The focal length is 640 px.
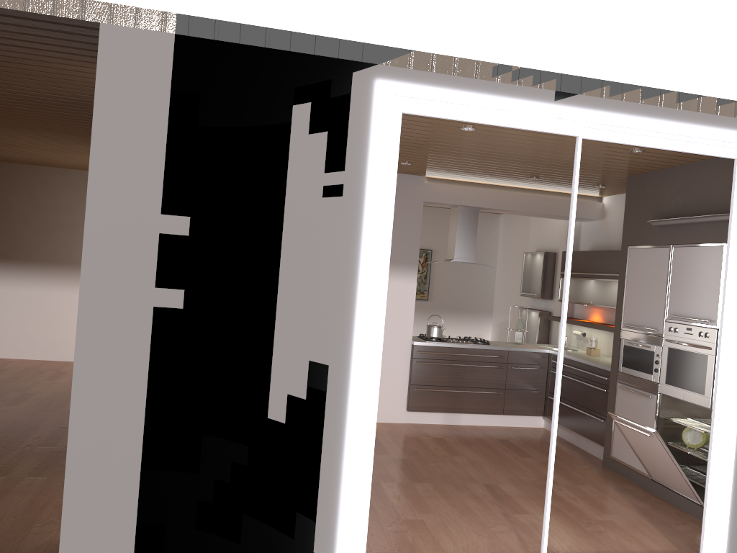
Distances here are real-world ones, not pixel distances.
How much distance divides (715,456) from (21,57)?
473 centimetres

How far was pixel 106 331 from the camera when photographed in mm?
3068

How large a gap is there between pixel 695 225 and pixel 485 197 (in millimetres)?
2489

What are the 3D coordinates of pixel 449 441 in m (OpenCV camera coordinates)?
(0.81, 1.64, 6.35)

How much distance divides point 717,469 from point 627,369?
190 centimetres

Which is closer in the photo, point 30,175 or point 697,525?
point 697,525

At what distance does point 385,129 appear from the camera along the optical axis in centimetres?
332

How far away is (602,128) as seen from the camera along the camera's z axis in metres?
3.60

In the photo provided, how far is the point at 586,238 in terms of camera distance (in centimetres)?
767

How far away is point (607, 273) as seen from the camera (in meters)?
6.58

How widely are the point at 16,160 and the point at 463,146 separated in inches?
254

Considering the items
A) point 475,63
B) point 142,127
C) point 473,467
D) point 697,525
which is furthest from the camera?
point 473,467

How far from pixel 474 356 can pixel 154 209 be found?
467 cm

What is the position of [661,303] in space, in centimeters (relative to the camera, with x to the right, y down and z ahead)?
(245, 23, 534)

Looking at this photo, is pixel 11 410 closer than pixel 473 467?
No

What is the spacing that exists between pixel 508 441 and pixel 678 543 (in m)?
2.39

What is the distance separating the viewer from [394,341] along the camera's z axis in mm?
6919

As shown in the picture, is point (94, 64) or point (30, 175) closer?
point (94, 64)

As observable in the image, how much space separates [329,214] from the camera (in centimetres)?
327

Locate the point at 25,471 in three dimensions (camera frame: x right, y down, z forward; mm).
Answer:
(-2453, 1393, 4566)

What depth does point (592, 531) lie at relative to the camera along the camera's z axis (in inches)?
170

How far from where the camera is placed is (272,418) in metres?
3.24

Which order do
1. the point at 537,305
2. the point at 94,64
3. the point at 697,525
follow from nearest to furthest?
the point at 94,64
the point at 697,525
the point at 537,305
